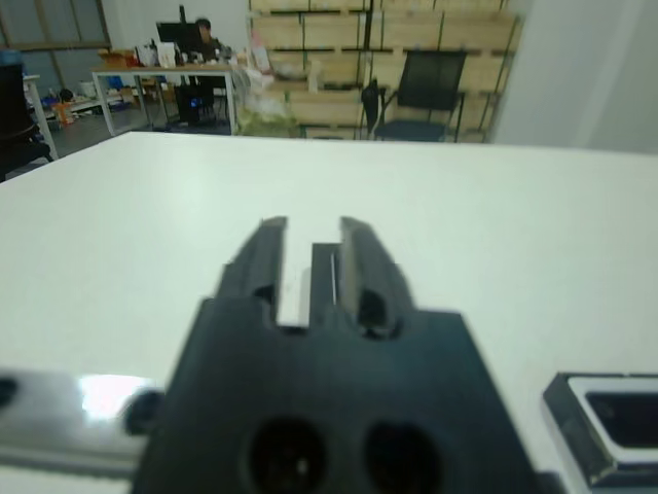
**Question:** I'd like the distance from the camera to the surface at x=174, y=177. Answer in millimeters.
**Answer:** Roughly 425 mm.

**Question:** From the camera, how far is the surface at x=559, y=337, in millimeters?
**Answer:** Roughly 193 mm.

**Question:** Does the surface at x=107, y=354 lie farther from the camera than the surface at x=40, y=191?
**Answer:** Nope.

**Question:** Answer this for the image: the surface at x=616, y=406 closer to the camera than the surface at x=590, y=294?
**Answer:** Yep.

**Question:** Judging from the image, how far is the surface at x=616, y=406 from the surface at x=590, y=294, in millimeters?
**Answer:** Roughly 121 mm.

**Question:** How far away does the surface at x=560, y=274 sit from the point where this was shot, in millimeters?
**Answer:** Roughly 244 mm.

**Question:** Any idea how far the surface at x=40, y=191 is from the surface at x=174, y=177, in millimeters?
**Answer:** Roughly 171 mm.

